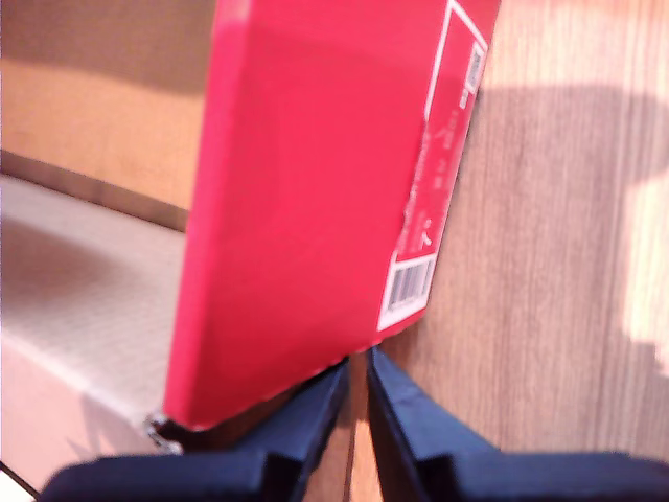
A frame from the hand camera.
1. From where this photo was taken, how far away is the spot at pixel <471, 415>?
about 15.1 cm
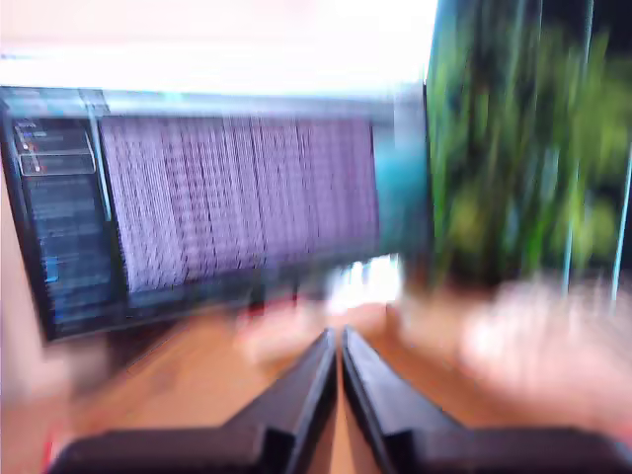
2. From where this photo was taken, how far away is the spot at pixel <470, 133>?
about 77.1 cm
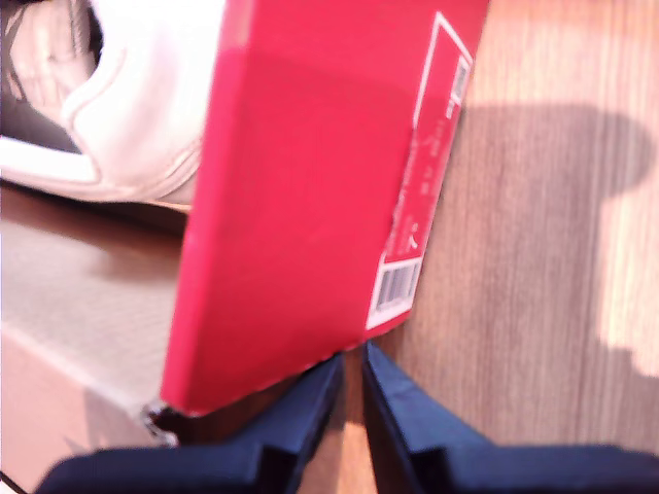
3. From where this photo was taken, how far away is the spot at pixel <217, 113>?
about 6.7 cm
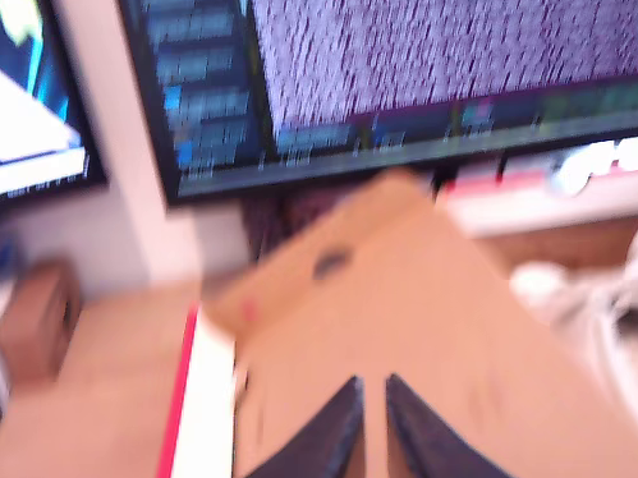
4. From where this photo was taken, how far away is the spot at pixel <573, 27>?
about 48.0 cm
